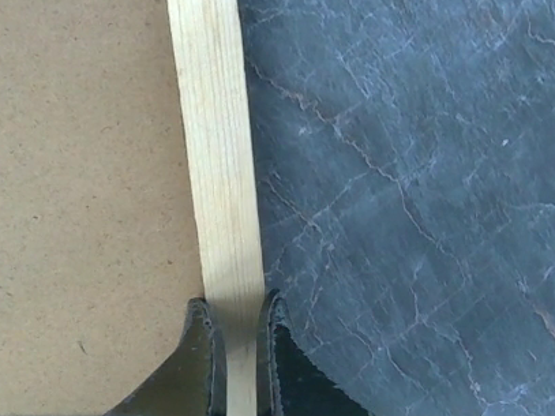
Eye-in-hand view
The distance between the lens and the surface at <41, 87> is 5.4 in.
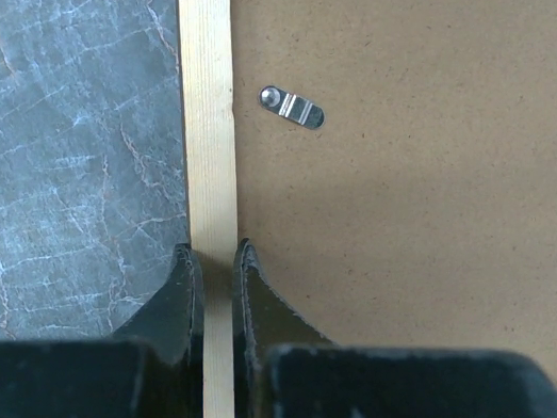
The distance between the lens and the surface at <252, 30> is 5.6 in.
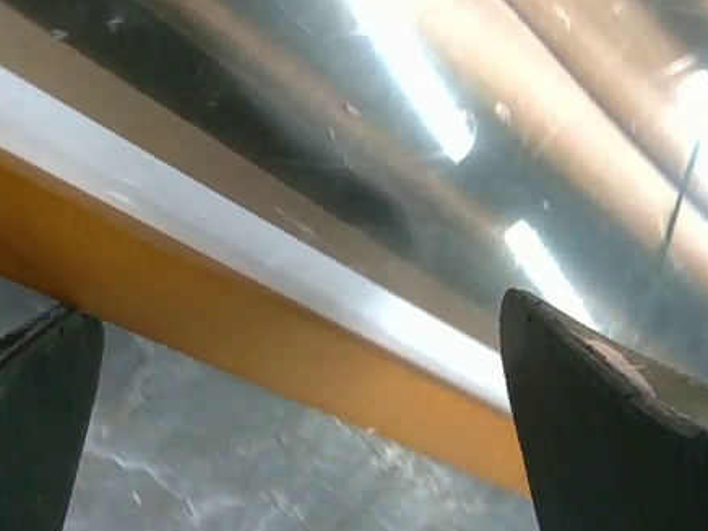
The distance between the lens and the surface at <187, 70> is 5.2 in.
